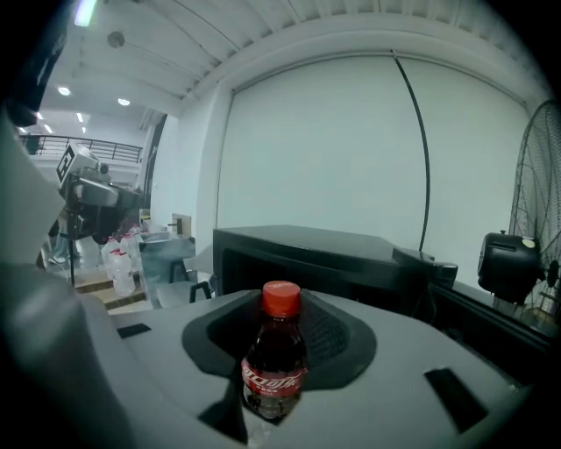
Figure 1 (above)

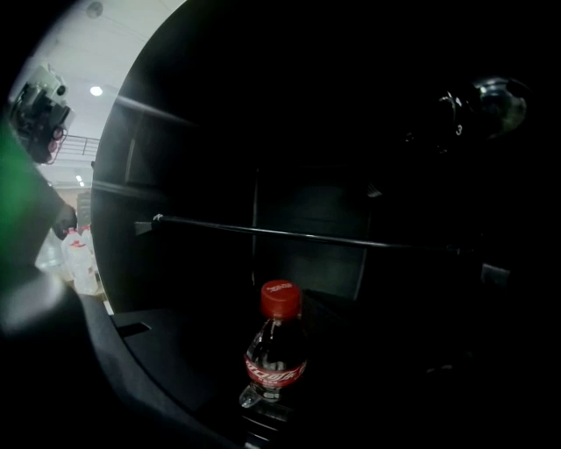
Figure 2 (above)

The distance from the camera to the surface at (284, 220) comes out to 311 millimeters.
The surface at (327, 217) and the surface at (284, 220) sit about 98 millimeters from each other.
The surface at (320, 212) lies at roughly 282 millimeters from the camera.
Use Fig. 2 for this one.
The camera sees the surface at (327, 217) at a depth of 277 millimeters.
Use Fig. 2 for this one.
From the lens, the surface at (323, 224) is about 281 millimeters away.
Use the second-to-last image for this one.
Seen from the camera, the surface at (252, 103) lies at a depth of 1011 millimeters.
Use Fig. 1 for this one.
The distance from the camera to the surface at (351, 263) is 139 millimeters.
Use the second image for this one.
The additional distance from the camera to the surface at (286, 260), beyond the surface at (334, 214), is 53 millimeters.
